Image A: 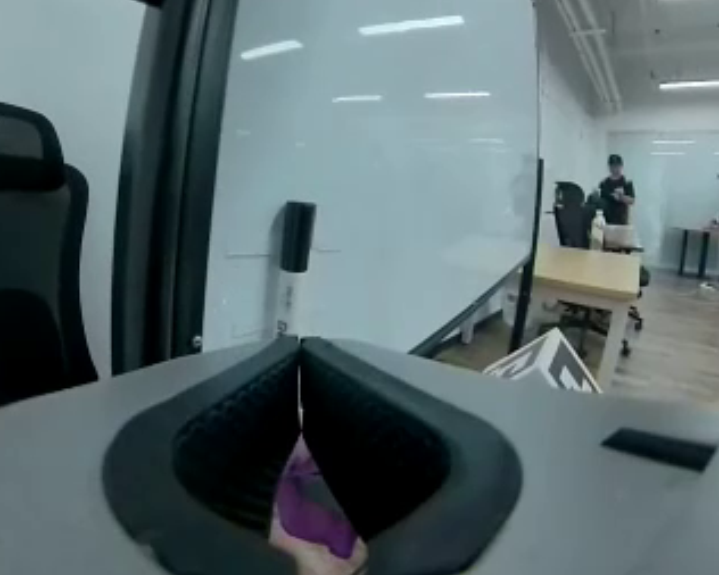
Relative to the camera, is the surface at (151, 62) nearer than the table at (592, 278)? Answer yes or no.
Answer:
yes
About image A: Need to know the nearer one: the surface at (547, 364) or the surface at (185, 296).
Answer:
surface at (185, 296)
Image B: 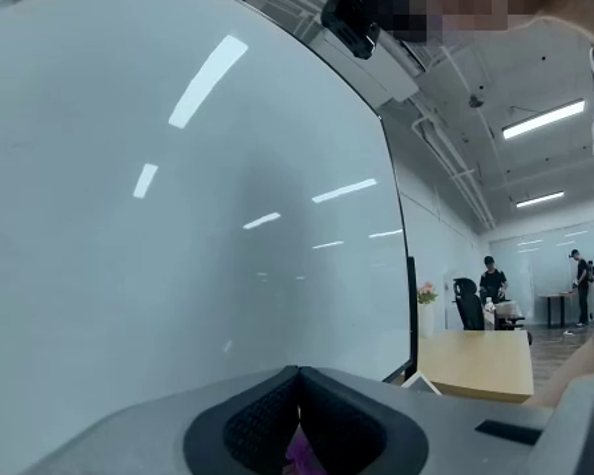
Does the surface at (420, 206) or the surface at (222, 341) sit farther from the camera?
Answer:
surface at (420, 206)
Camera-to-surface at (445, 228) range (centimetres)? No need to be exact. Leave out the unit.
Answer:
277
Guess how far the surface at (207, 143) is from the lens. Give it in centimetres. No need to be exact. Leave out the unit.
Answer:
22
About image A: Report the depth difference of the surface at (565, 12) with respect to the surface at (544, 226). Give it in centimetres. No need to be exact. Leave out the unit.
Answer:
-116
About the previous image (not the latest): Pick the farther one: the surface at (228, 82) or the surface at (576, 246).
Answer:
surface at (576, 246)
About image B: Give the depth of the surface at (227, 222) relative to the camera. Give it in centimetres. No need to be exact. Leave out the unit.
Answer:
21
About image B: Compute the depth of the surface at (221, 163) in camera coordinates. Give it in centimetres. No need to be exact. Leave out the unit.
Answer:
22
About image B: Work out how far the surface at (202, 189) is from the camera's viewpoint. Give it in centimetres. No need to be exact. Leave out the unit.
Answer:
20
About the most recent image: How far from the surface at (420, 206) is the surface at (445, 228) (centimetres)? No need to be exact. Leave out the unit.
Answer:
91
